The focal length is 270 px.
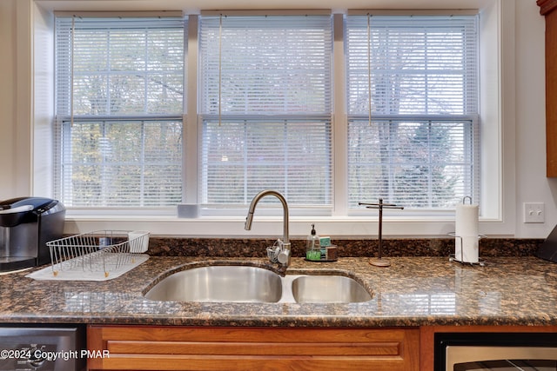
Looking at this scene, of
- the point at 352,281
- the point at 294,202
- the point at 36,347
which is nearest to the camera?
the point at 36,347

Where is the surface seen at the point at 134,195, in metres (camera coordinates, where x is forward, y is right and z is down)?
(1.68, -0.90, 0.07)

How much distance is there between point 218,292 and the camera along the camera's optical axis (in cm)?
140

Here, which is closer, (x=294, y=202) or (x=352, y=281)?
(x=352, y=281)

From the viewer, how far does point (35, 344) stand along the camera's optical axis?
0.83 metres

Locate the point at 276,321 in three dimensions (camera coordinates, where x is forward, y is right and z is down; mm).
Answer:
(829, -7, 419)

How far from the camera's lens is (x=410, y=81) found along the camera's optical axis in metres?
1.67

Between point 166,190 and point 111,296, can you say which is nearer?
point 111,296

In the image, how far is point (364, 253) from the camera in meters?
1.51

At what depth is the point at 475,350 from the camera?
0.84 meters

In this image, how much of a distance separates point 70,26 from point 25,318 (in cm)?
174

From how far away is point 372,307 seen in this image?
90 centimetres

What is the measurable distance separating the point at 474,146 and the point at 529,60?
20.9 inches

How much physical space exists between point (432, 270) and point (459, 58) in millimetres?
1326

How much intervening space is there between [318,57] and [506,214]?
141cm

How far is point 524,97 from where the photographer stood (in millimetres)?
1521

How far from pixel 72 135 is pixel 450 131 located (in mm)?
2386

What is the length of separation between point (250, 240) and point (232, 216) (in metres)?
0.22

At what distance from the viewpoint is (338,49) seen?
63.9 inches

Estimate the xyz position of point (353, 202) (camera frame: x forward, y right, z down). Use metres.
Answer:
(1.65, 0.46, 0.11)

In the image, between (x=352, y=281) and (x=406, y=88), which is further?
(x=406, y=88)

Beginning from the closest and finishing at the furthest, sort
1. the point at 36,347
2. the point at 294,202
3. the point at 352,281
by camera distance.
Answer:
the point at 36,347
the point at 352,281
the point at 294,202

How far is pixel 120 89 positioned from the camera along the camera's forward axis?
1693 millimetres
